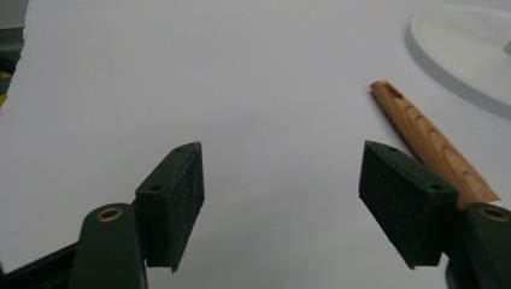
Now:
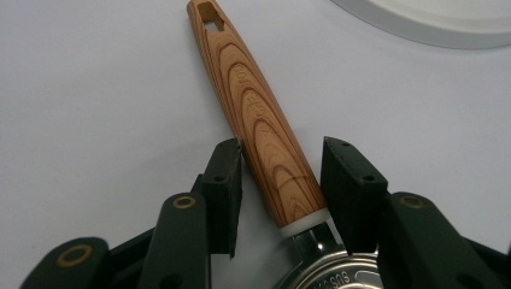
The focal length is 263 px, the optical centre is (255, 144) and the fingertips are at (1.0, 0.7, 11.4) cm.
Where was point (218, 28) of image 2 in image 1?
[399, 98]
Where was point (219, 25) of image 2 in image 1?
[399, 97]
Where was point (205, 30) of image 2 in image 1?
[392, 97]
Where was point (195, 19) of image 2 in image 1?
[382, 91]
